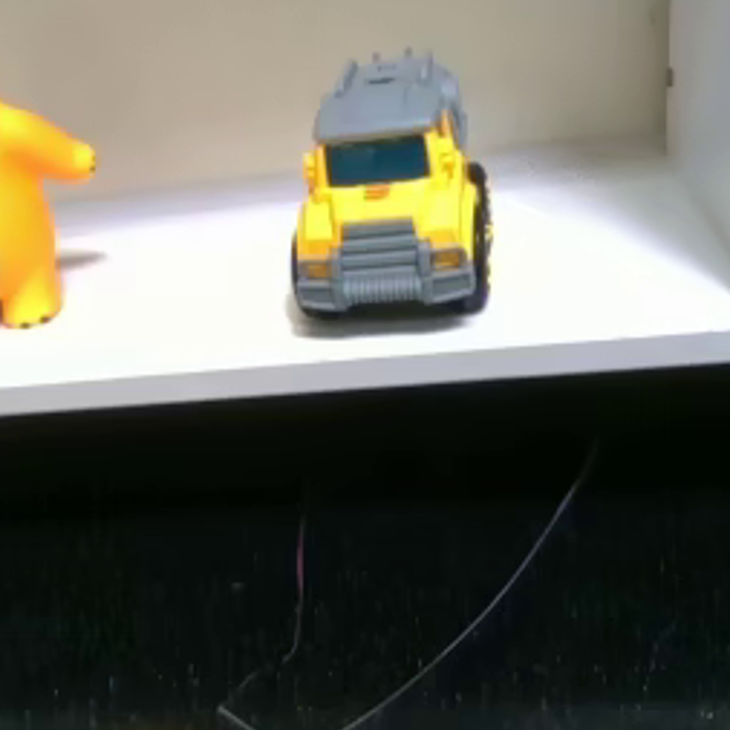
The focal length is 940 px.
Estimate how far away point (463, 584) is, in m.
0.336
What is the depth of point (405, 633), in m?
0.319
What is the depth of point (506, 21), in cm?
41.7
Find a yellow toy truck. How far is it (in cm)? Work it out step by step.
Location: (393, 232)
Edges: (307, 184), (486, 184)
Span in pixels = 486 - 307 = 179 px
Real span: about 5.8 cm
Depth = focal length * real span / span in pixels = 940 * 5.8 / 179 = 30.5 cm
